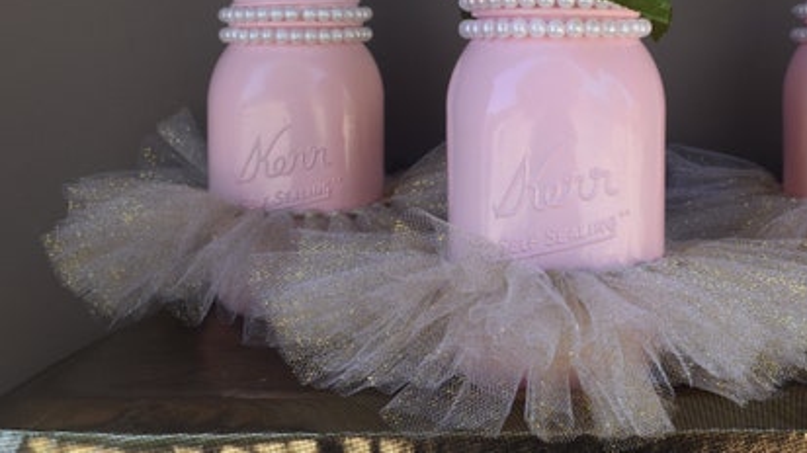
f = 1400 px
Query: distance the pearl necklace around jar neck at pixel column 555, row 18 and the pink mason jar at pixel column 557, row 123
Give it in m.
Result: About 0.047 m.
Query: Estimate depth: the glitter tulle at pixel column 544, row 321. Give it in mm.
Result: About 583 mm.
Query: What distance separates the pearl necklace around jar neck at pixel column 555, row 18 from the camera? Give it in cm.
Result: About 61.7 cm.
